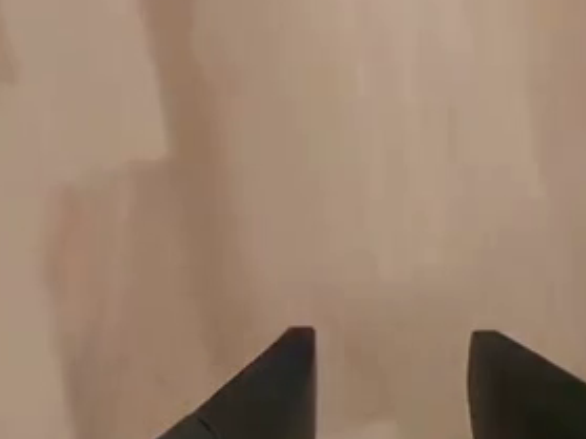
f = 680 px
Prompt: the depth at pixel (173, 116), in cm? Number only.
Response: 19.2

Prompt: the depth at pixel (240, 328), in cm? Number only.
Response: 18.1

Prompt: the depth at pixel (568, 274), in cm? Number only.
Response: 15.5

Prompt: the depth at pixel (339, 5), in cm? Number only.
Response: 17.9

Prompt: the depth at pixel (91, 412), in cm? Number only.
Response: 19.3

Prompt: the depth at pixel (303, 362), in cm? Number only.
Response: 9.0

